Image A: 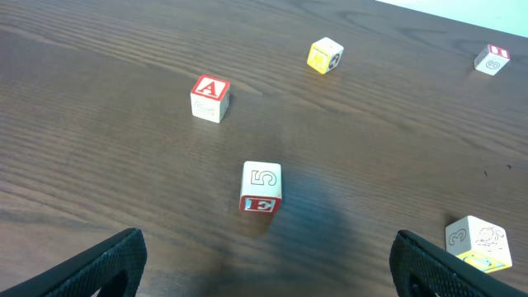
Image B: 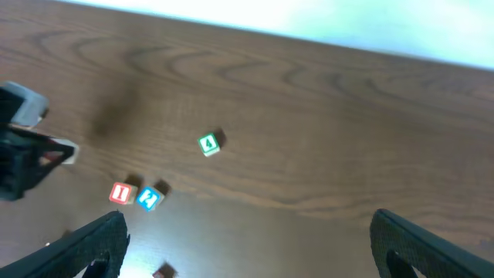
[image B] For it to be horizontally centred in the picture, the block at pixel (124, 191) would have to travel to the right.
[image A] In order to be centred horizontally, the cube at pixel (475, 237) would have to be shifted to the left.
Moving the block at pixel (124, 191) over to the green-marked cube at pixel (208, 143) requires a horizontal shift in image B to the right.
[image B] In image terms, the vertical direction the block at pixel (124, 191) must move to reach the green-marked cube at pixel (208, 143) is up.
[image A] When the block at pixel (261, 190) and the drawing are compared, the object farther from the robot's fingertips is the drawing.
